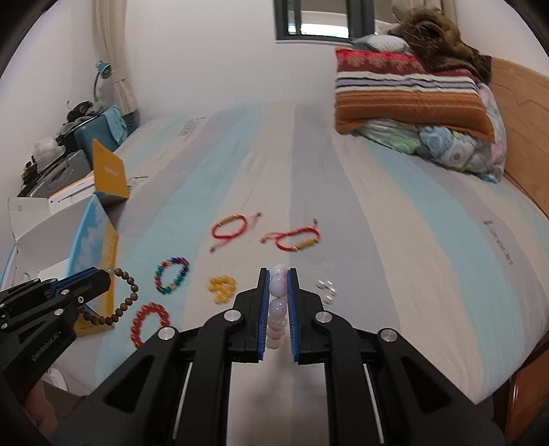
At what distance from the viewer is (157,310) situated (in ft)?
0.835

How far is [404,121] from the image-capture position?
62.8 cm

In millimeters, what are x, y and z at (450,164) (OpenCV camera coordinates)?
(619, -215, 561)

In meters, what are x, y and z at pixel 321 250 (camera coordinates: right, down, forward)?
(0.067, 0.044, 0.334)

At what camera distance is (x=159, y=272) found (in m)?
0.303

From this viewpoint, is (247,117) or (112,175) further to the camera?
(247,117)

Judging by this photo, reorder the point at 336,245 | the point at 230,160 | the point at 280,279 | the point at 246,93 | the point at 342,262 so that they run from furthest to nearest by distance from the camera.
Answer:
the point at 246,93 > the point at 230,160 > the point at 336,245 > the point at 342,262 > the point at 280,279

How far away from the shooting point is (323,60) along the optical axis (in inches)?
35.40

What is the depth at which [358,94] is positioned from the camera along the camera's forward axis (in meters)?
0.661

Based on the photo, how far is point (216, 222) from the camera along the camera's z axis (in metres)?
0.396

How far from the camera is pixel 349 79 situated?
26.98 inches

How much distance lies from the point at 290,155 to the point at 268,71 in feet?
2.357

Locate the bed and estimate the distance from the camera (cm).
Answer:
(395,239), 34.2 cm

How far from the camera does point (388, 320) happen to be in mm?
236

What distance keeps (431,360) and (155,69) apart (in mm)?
1662

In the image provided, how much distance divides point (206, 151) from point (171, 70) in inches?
31.45

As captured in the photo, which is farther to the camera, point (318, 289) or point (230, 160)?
point (230, 160)

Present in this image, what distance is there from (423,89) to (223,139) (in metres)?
0.806
